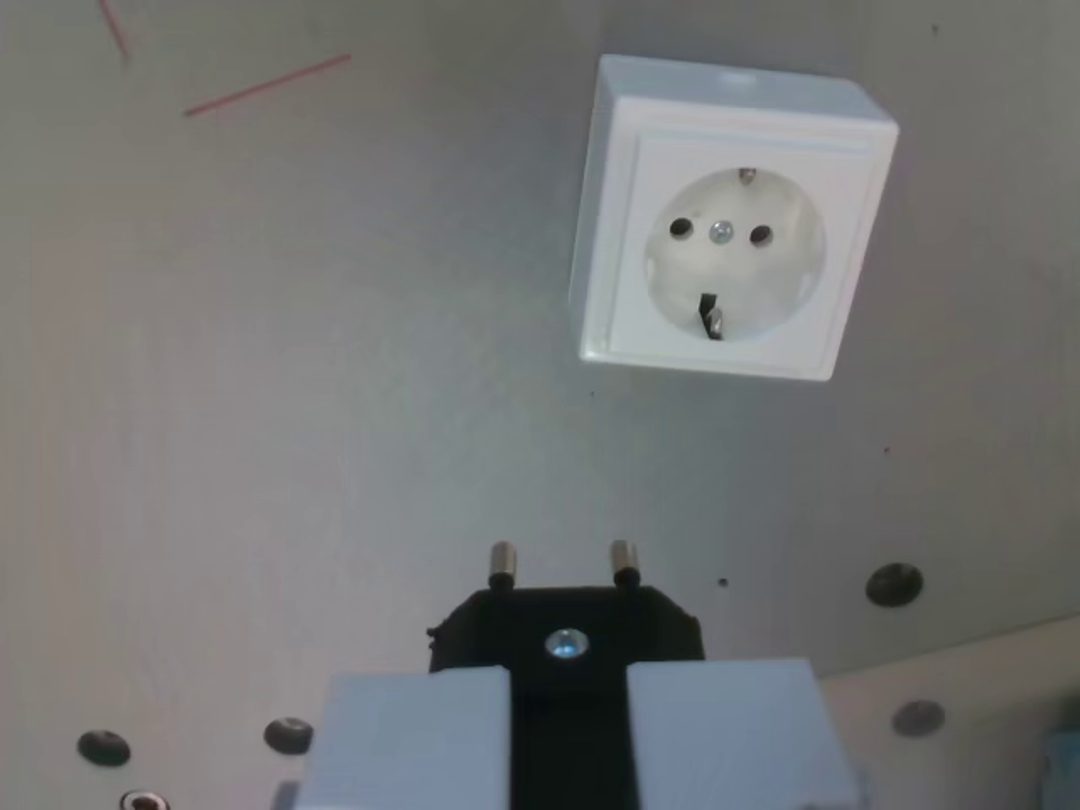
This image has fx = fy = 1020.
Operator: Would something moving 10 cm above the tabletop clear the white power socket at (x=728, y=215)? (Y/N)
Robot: Y
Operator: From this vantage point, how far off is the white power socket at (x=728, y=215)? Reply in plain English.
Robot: Looks like 23.9 cm.
